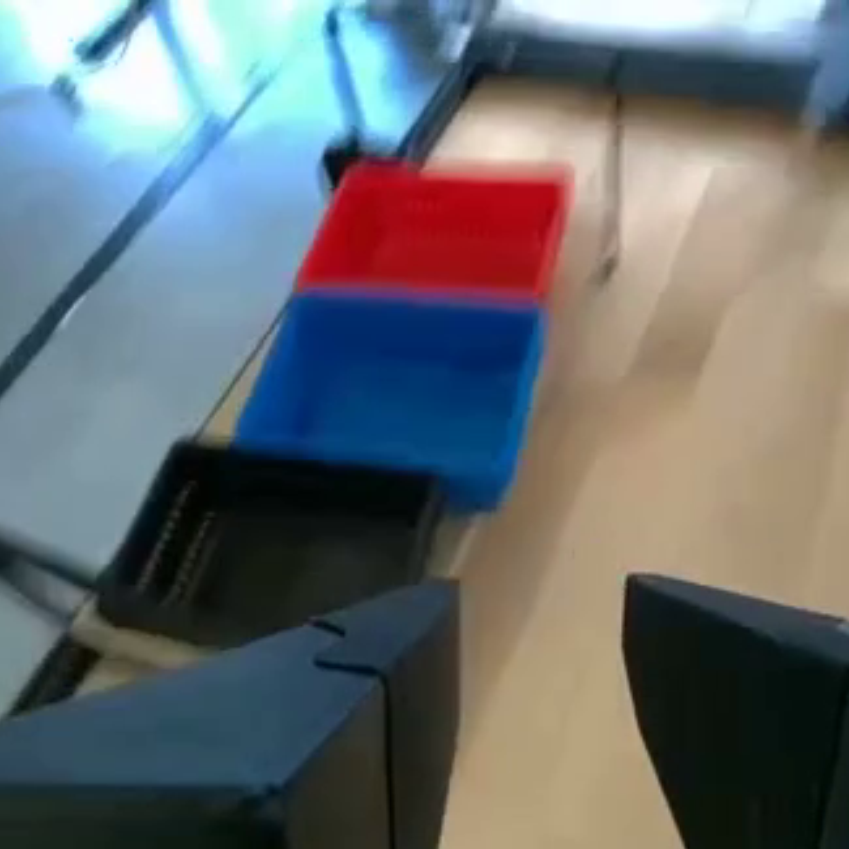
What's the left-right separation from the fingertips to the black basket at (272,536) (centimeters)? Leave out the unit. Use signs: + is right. -12.3
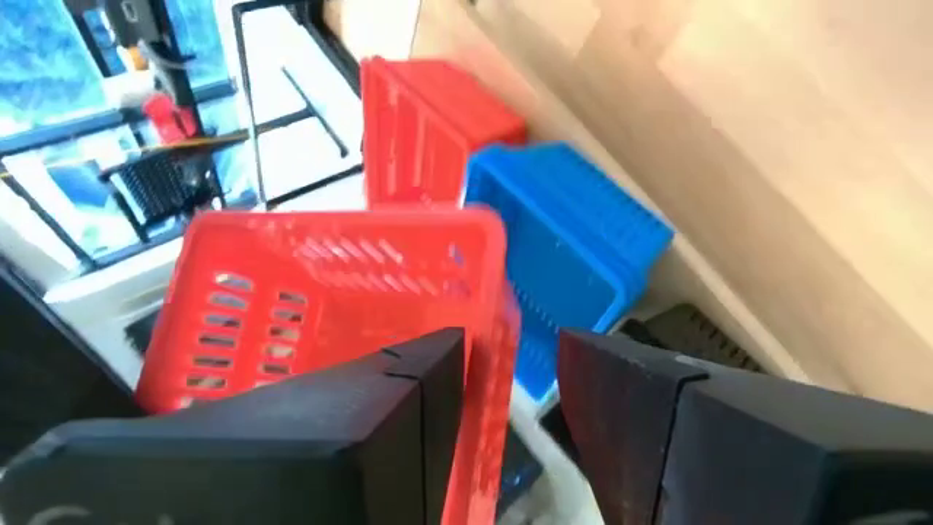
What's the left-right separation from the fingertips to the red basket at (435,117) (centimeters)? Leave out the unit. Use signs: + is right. -3.4
